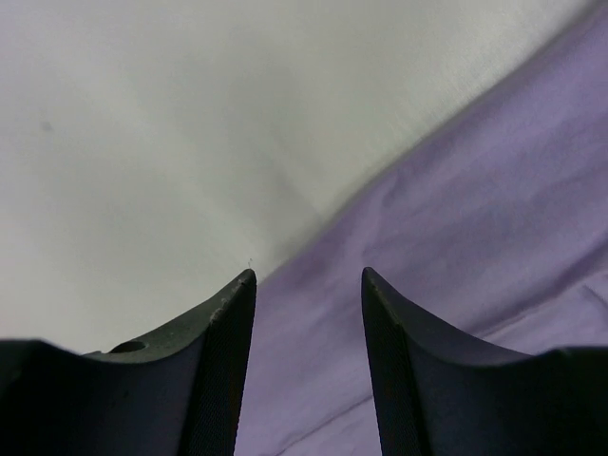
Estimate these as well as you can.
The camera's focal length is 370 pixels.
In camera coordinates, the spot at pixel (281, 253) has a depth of 18.8 cm.
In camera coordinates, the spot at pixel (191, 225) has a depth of 19.0 cm.
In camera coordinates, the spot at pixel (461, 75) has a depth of 15.1 cm.
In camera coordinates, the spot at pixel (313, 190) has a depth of 17.5 cm.
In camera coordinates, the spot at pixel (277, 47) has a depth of 15.7 cm.
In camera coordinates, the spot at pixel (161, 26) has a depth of 16.0 cm.
